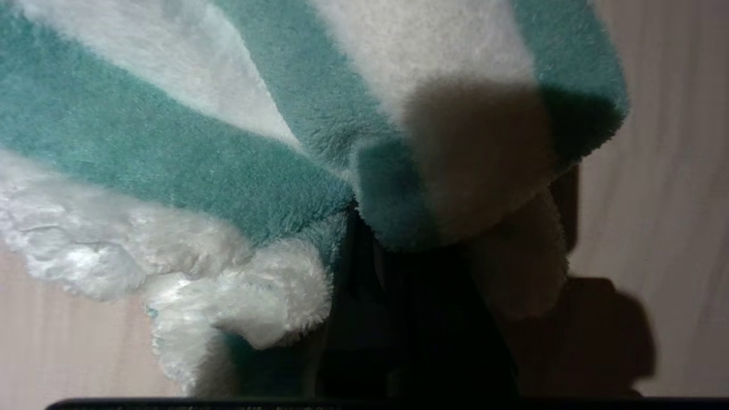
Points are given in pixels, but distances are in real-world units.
the spot at pixel x=678, y=27 → the spot at pixel x=585, y=200 length:
65 millimeters
camera-to-spot at pixel x=644, y=58 distance:
124 millimeters
viewer distance to the spot at pixel x=633, y=343:
138 millimeters
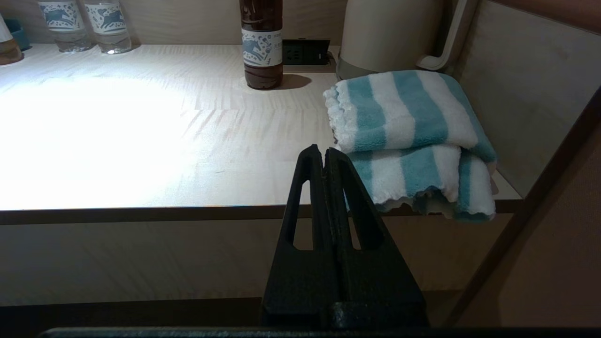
the spot at pixel x=238, y=212 → the spot at pixel x=470, y=92 length:
331 millimeters
camera-to-spot at pixel x=470, y=92 distance:
391 millimeters
viewer distance to the spot at pixel x=467, y=112:
332 millimeters
